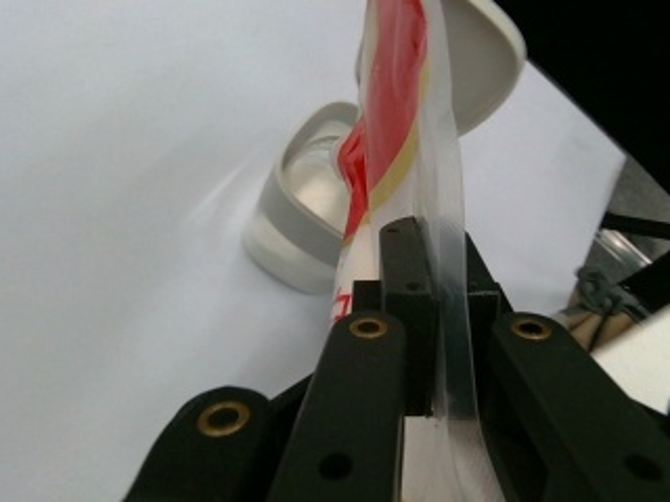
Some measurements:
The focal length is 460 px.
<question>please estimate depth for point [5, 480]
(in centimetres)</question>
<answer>Around 23.3 centimetres.</answer>
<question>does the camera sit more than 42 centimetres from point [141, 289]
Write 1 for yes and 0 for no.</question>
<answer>0</answer>
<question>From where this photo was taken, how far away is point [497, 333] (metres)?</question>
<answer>Around 0.071 metres.</answer>
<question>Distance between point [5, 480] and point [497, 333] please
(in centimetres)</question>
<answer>Around 26.4 centimetres.</answer>
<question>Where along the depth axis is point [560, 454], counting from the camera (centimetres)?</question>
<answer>Around 5.1 centimetres.</answer>
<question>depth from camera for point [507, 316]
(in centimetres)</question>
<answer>Around 7.5 centimetres.</answer>
